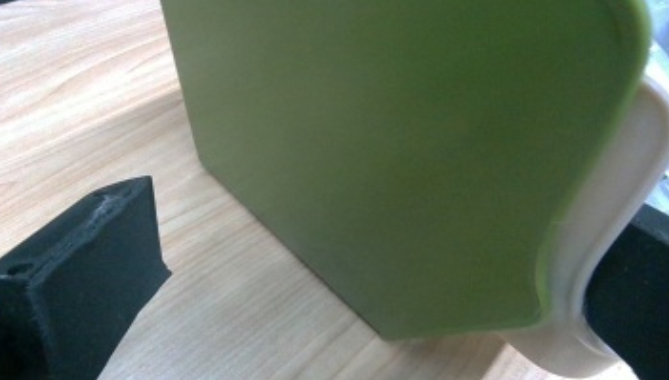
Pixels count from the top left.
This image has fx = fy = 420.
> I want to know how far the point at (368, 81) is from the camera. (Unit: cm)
8.7 cm.
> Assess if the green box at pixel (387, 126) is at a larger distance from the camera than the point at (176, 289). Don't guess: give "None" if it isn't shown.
No.
